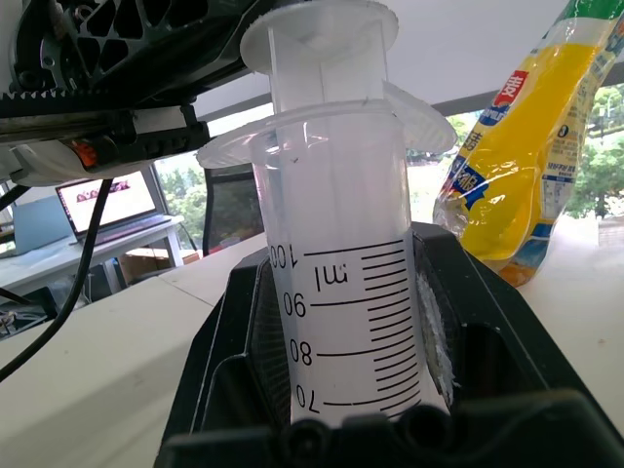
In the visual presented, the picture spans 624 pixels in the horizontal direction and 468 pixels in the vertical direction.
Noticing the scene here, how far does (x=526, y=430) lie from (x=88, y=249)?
259mm

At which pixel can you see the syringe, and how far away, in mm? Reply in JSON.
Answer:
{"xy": [335, 293], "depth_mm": 78}

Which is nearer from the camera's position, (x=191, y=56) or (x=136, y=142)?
(x=191, y=56)

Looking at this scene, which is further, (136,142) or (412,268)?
(136,142)

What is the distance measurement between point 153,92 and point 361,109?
0.180 feet

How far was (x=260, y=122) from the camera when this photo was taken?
0.078m

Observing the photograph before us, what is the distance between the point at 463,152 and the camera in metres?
0.318

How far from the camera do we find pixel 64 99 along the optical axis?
9.4 cm

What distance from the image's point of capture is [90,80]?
0.096m

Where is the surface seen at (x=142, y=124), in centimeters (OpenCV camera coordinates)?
(-5.0, -3.3, 11.6)

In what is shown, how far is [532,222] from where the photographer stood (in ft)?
0.855

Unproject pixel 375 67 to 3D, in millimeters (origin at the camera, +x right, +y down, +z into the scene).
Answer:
(14, -34, 78)

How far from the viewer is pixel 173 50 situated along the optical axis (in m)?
0.077

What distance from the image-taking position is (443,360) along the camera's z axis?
0.231 ft

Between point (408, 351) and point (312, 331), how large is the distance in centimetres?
2.1

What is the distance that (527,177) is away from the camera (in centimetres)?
25.5

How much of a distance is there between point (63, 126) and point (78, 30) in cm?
2.5
